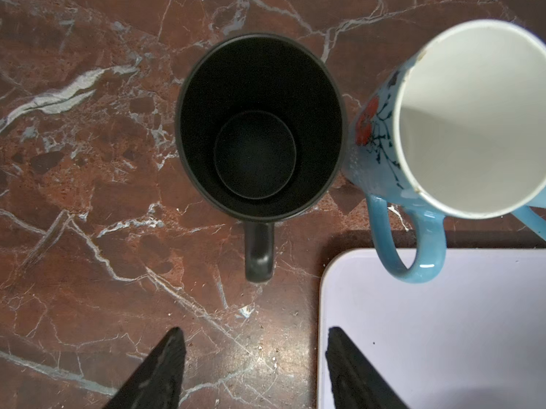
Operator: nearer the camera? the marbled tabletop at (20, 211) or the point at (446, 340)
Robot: The marbled tabletop at (20, 211).
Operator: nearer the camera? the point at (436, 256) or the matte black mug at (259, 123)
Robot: The point at (436, 256).
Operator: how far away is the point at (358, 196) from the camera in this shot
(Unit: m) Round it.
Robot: 0.22 m.
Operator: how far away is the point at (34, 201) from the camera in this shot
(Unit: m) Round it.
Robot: 0.19 m.
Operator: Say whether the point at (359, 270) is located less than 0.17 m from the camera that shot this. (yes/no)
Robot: No.
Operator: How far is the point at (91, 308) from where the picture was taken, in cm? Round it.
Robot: 20 cm.
